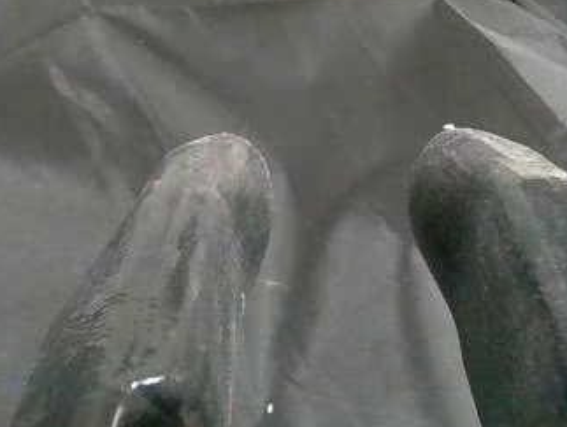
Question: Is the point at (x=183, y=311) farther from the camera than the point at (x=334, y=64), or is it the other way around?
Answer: The point at (x=334, y=64)

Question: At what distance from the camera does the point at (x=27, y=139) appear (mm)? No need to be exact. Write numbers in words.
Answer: Two hundred forty millimetres

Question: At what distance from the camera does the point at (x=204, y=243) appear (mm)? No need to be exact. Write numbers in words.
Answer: Seventy-two millimetres

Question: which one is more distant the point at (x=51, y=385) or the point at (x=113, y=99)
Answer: The point at (x=113, y=99)

